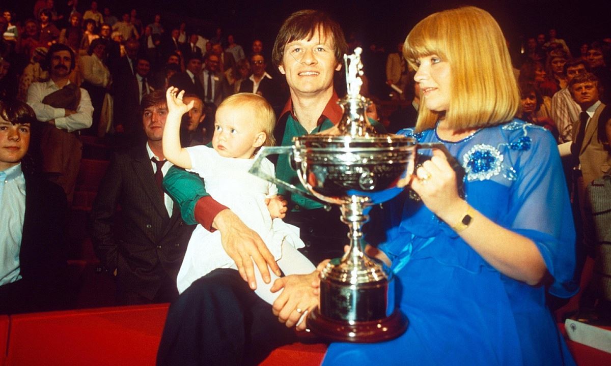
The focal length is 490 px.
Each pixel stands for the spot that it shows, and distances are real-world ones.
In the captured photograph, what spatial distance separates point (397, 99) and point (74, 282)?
7.25 metres

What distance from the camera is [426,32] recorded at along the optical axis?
1.36 meters

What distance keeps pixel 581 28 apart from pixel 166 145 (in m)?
10.7

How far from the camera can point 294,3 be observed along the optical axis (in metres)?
11.8

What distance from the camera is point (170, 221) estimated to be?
8.95ft

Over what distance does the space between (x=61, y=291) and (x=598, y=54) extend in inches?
229

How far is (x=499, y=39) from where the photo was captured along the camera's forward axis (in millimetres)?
1363

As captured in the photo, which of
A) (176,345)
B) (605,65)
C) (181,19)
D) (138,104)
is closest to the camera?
(176,345)

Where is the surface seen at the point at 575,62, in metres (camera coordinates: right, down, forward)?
(2.79, -1.24, 5.10)

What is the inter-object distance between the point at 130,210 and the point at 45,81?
3.31 metres

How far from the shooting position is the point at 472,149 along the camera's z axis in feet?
4.42

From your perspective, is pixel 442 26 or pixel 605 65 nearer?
pixel 442 26

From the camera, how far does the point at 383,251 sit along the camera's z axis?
1.52 m

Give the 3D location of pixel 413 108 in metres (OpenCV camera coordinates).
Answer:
(0.85, -0.59, 3.90)

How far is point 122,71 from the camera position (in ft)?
19.7

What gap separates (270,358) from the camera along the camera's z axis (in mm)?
1623

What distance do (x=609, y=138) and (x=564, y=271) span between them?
290cm

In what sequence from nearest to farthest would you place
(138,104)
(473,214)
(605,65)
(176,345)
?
(473,214)
(176,345)
(605,65)
(138,104)

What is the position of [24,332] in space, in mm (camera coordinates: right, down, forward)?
(-942, 500, 1652)

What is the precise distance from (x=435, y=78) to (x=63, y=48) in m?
4.61

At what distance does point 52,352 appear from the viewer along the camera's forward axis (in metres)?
1.67

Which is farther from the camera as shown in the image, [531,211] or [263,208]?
[263,208]

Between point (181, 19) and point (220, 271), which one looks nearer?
point (220, 271)
